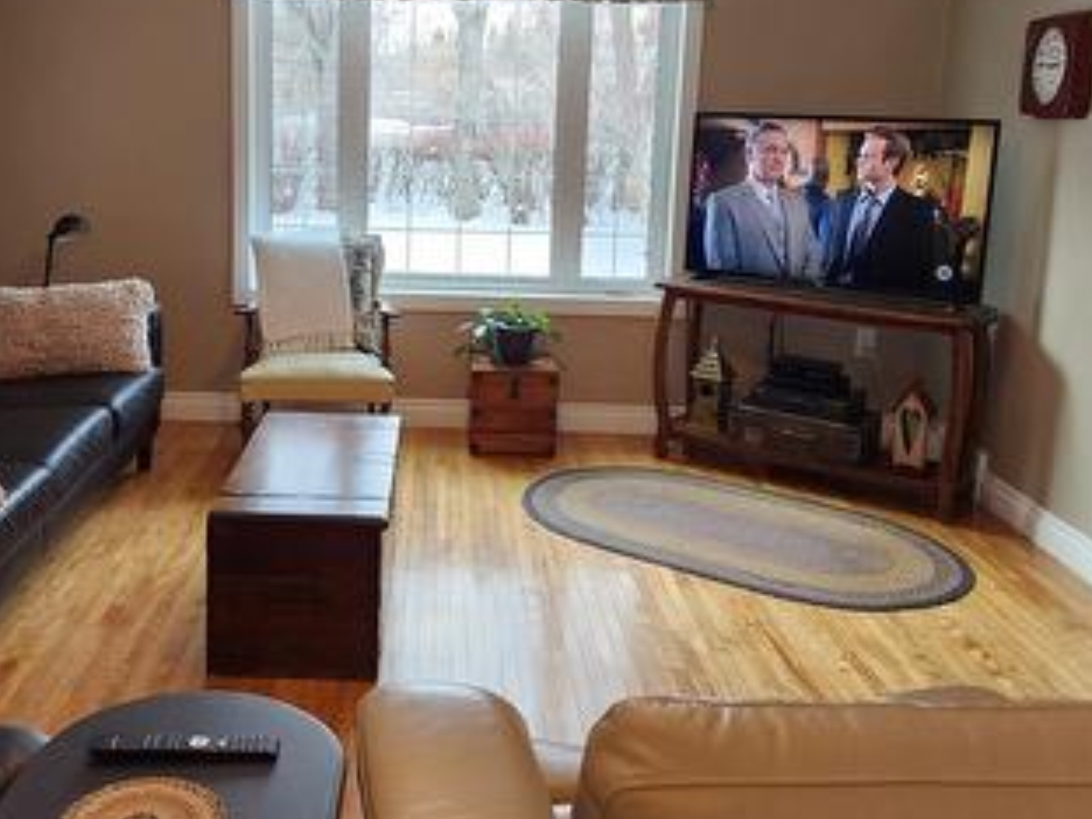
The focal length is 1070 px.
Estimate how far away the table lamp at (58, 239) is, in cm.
424.6
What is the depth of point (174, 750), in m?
1.491
